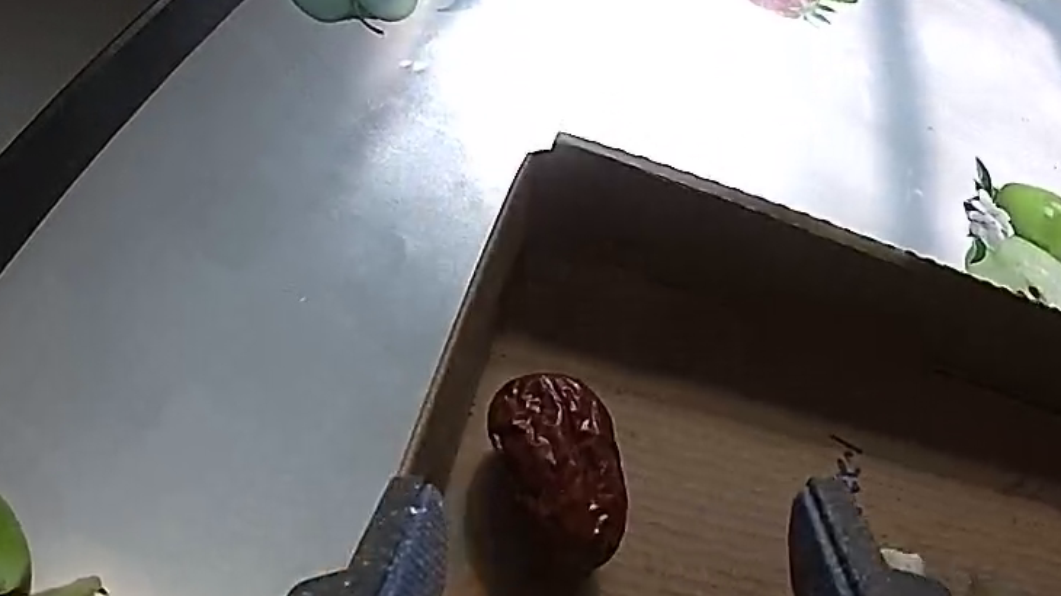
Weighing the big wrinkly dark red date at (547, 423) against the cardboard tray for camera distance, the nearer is the big wrinkly dark red date.
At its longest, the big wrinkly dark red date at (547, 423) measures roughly 43 millimeters.
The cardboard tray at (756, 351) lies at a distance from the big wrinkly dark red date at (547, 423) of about 76 millimeters.
